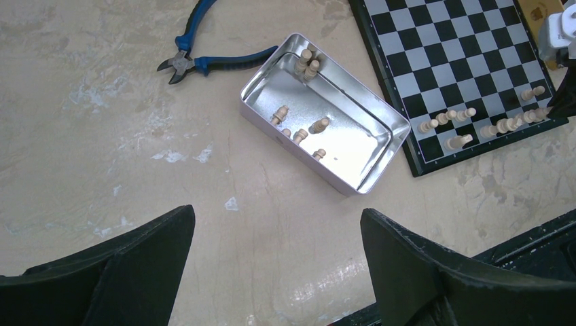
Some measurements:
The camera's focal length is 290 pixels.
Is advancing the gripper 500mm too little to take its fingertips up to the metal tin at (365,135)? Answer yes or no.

no

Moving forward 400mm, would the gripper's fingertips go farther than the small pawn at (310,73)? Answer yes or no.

yes

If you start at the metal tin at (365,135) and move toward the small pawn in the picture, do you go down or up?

up

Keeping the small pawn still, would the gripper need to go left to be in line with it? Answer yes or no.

no

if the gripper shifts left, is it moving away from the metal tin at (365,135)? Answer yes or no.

yes

